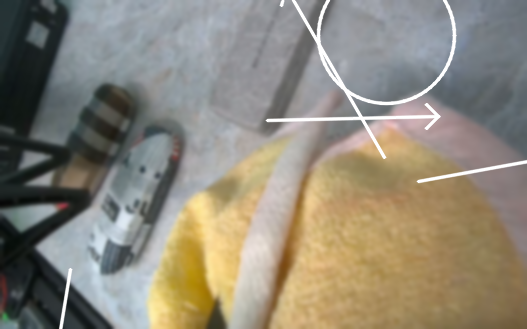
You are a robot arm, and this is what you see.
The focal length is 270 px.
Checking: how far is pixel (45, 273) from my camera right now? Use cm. 34.6
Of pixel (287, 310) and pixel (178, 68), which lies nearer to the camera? pixel (287, 310)
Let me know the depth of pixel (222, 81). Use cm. 25.9
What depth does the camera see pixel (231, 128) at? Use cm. 28.3
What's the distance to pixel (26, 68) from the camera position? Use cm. 40.0
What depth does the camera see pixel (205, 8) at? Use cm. 33.2
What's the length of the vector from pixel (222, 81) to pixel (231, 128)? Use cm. 4.8
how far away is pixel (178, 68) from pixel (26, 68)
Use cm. 28.7
